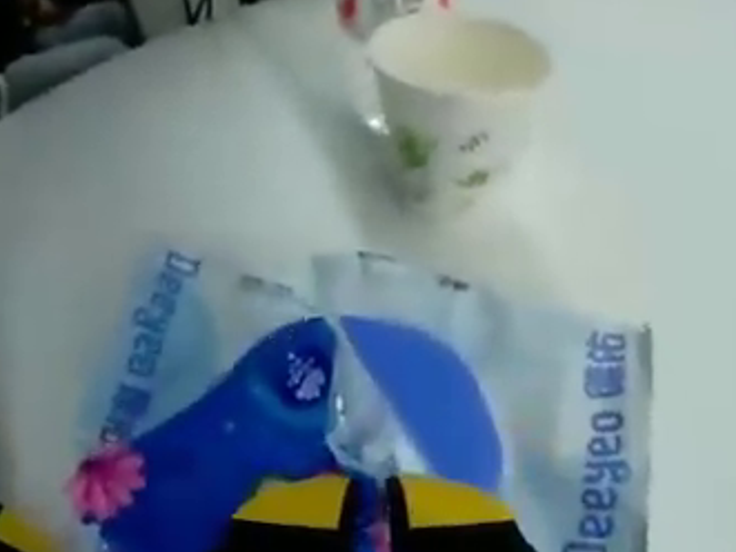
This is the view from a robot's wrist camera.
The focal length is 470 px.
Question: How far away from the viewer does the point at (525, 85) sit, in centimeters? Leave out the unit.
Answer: 15

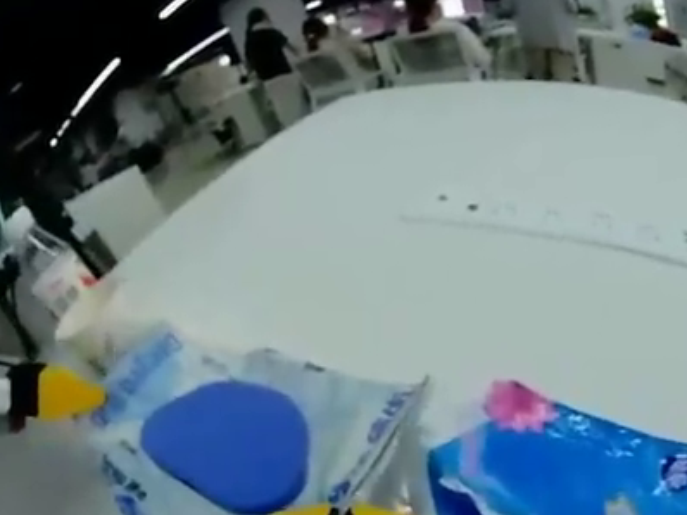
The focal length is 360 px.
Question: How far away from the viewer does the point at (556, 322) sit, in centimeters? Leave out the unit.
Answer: 19

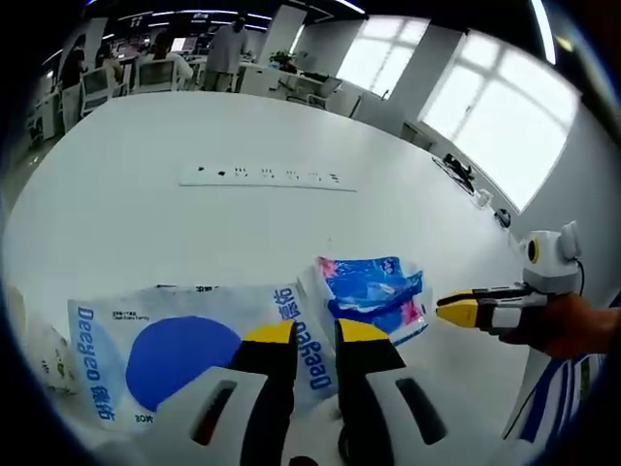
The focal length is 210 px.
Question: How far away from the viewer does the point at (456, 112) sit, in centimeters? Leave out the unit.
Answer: 171

